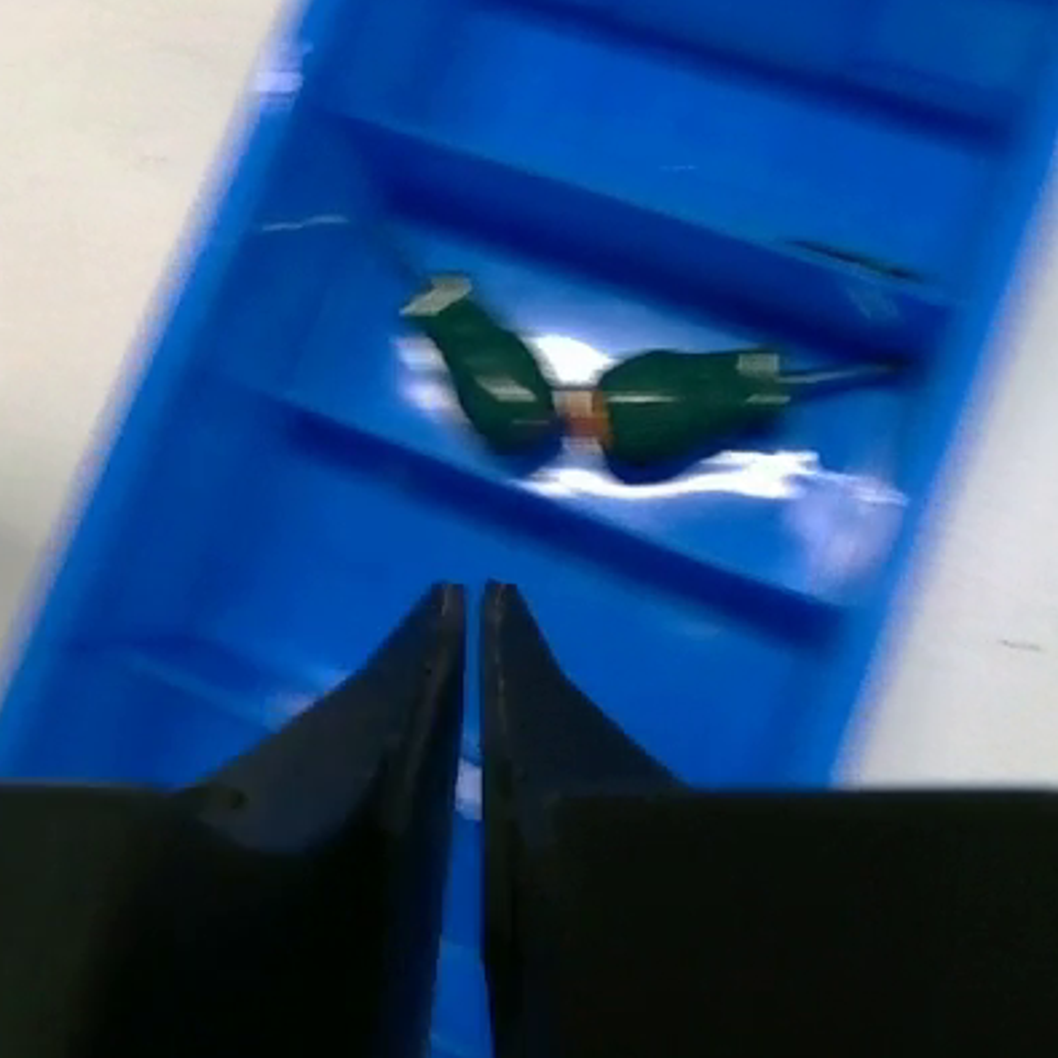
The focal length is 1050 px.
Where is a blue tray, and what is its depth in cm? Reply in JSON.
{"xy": [692, 89], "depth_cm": 34.1}
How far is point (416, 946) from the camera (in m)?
0.098
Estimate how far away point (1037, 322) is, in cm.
31.7
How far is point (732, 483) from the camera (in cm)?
32.2
